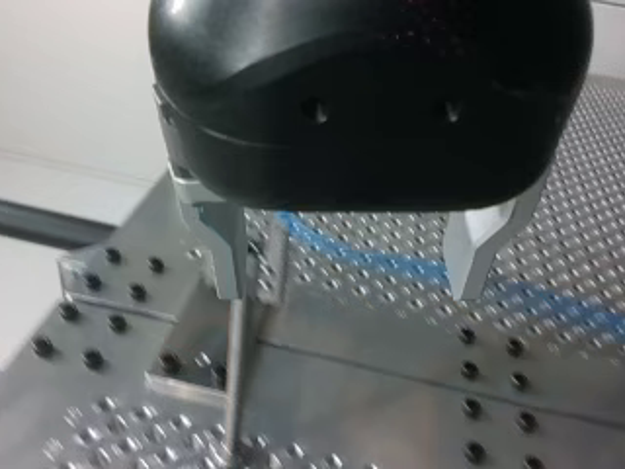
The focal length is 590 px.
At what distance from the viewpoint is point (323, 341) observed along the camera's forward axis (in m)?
0.37

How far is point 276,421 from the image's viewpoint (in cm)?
31.4

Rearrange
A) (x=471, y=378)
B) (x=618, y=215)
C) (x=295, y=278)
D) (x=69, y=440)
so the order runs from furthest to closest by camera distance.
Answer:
(x=618, y=215), (x=295, y=278), (x=471, y=378), (x=69, y=440)

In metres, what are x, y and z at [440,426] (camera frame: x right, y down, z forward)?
(0.070, 0.106, 0.327)

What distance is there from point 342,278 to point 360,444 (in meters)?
0.14

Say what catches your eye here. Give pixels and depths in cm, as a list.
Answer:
- thin post (237, 352): 25.6 cm

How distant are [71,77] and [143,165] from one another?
304 millimetres

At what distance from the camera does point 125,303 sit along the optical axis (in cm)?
37.2

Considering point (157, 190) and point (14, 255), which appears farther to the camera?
point (14, 255)

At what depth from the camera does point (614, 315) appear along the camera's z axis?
1.417ft

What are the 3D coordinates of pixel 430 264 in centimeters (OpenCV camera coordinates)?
(9.0, 2.3, 45.3)

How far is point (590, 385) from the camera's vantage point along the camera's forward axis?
1.211ft

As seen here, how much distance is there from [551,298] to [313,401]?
0.21m

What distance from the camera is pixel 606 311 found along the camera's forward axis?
0.43m

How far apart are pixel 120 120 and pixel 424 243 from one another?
140.9 cm

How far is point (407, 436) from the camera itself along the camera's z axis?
12.52 inches

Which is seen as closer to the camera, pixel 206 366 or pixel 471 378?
pixel 206 366

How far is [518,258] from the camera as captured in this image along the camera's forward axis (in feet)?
1.56
